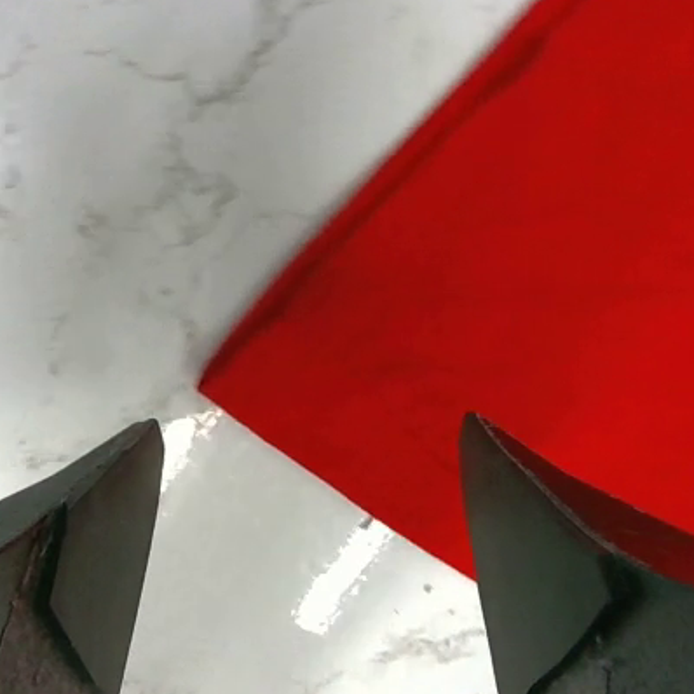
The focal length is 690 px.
With respect to the fingers, the red cloth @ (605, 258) is located on the right.
The along-axis distance from the fingertips to the red cloth works out to 6.7 cm.
